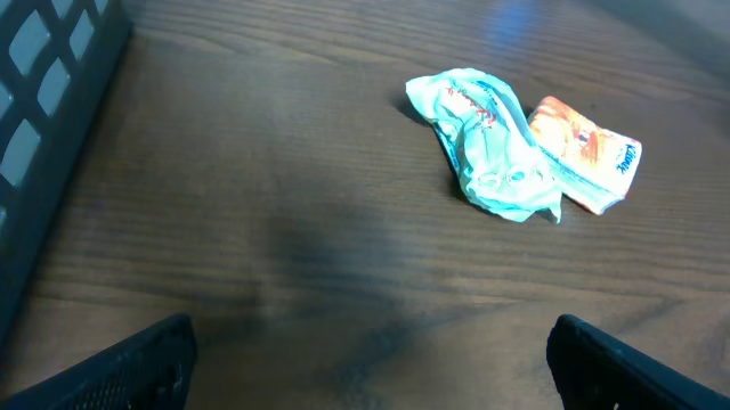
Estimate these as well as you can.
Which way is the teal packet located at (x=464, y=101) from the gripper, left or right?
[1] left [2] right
2

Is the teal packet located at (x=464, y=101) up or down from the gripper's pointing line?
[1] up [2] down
1

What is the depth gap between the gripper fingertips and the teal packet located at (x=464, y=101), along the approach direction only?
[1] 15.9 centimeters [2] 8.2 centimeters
1

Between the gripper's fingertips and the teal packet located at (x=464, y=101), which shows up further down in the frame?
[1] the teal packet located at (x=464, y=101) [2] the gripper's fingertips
2

